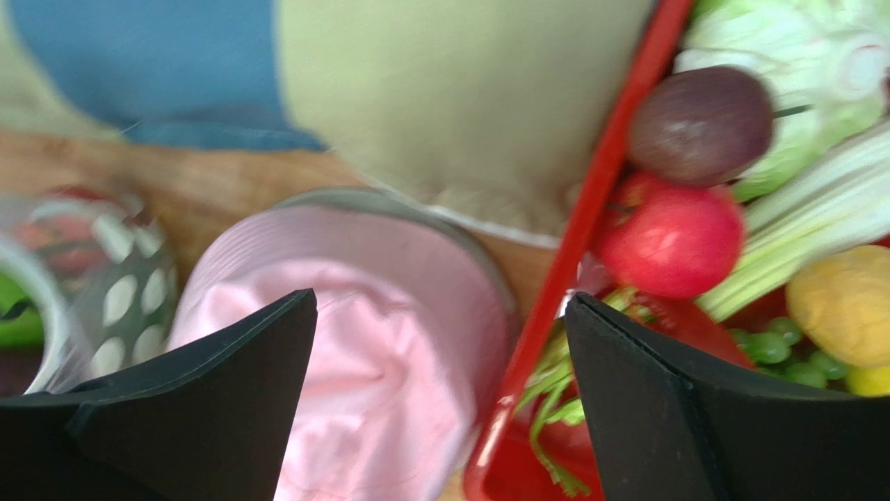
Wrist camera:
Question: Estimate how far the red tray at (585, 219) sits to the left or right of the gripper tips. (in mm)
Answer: right 82

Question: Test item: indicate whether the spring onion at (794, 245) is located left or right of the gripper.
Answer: right

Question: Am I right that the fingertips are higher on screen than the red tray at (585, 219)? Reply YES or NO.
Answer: NO.

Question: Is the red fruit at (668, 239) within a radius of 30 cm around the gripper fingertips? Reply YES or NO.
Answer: YES.

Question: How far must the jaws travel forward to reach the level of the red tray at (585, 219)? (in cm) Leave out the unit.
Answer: 9.1

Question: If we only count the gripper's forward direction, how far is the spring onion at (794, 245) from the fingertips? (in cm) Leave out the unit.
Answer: 9.0

